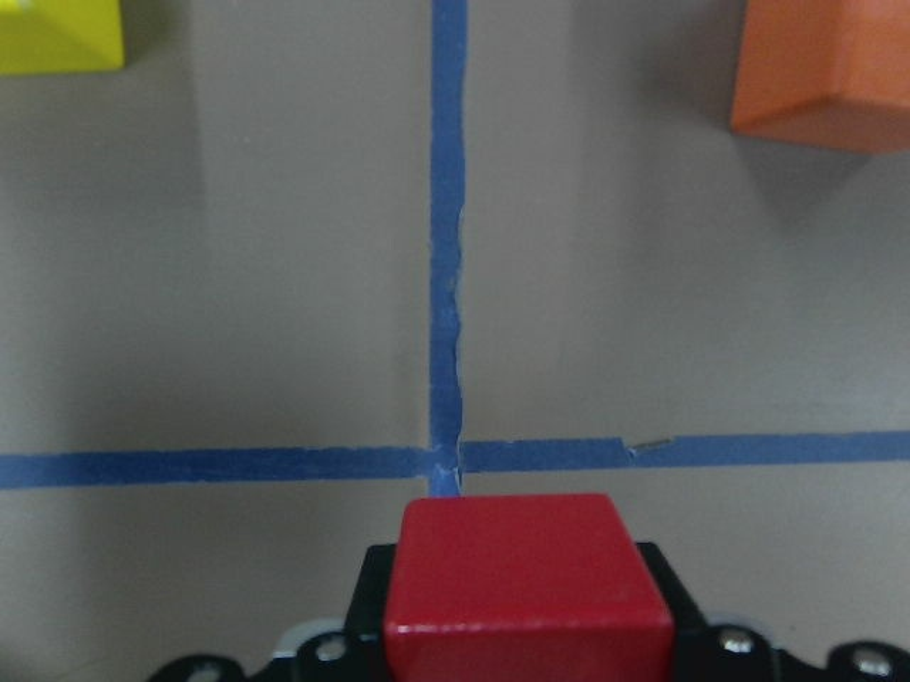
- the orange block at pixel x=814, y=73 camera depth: 6 inches
